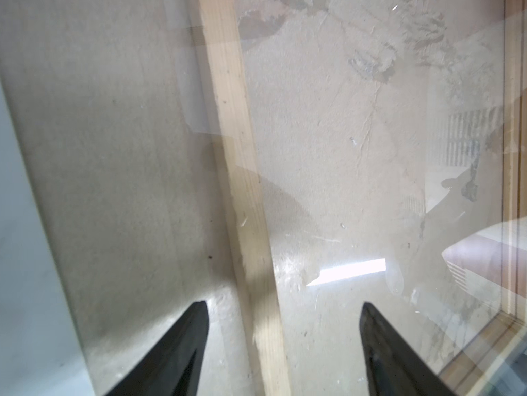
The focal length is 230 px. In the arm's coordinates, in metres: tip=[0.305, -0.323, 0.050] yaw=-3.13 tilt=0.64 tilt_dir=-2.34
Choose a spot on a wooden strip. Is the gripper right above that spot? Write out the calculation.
Wooden strip: pixel (252, 254)
Going straight down, the gripper lands at: (264, 295)
Offset right in the picture ~ -0.006 m
Offset up in the picture ~ 0.020 m
Picture right, in the arm's axes = (cos(yaw), sin(yaw)) = (cos(-3.13), sin(-3.13)) = (-1.000, -0.012)
Picture up, in the arm's axes = (-sin(yaw), cos(yaw)) = (0.012, -1.000)
Move = offset right * picture right + offset up * picture up = -0.006 * (-1.000, -0.012) + 0.020 * (0.012, -1.000) = (0.006, -0.020) m
Goal = tip + move = (0.305, -0.323) + (0.006, -0.020) = (0.311, -0.343) m
Length of the move = sqrt(0.006**2 + (-0.020)**2) = 0.021 m
Lined up (within 0.02 m)? 0.021 >= 0.02, so no
